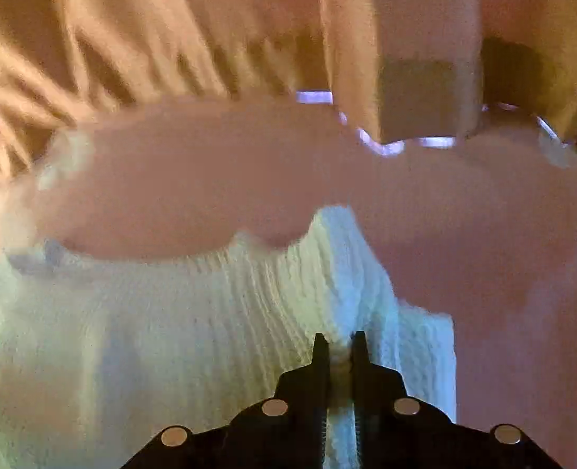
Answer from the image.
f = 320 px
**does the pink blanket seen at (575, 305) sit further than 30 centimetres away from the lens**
No

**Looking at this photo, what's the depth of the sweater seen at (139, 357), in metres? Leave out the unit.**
0.171

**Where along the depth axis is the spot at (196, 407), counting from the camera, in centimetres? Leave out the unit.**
14.6

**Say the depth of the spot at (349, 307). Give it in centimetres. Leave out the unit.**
13.2

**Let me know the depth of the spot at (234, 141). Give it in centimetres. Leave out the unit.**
29.0

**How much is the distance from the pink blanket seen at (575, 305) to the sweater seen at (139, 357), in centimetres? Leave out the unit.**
27.4

